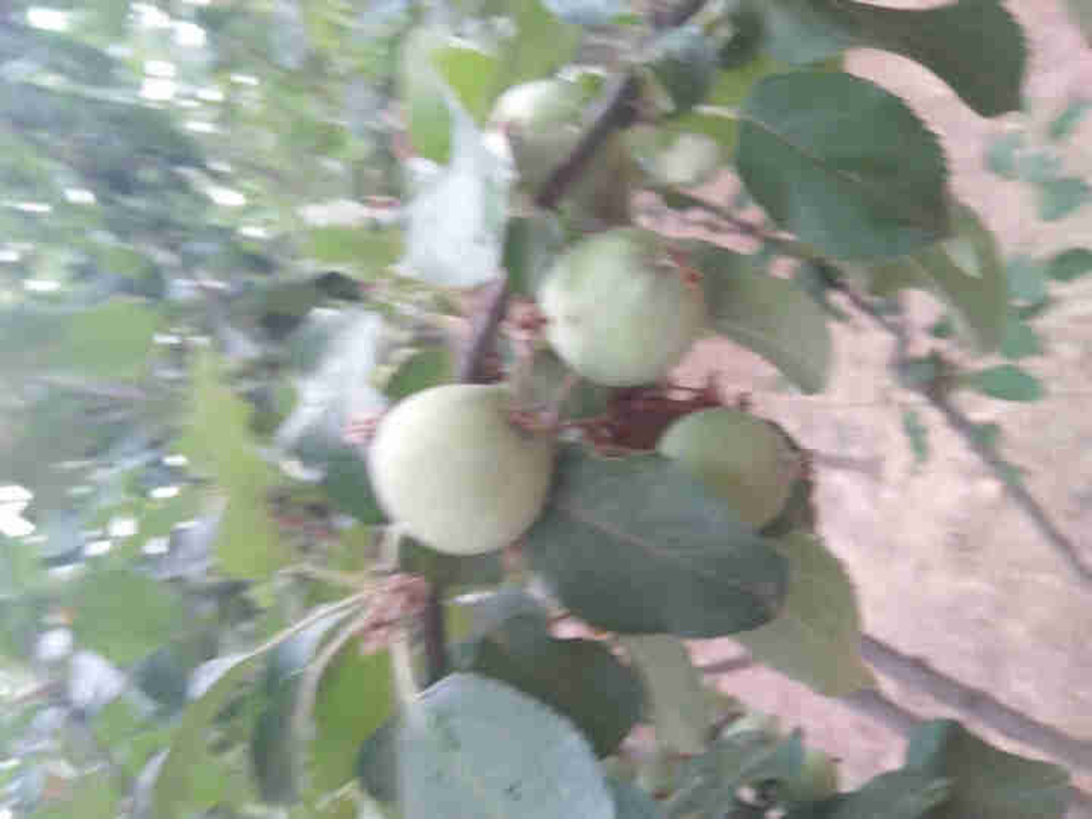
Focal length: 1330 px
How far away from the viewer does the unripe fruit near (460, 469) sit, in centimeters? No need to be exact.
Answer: 29 centimeters
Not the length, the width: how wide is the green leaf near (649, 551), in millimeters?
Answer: 38 millimeters
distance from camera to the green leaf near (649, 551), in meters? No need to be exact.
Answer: 0.29 meters
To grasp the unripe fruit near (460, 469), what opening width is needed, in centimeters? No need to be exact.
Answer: 4 centimeters
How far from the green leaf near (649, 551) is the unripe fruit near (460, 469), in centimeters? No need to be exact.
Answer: 5 centimeters
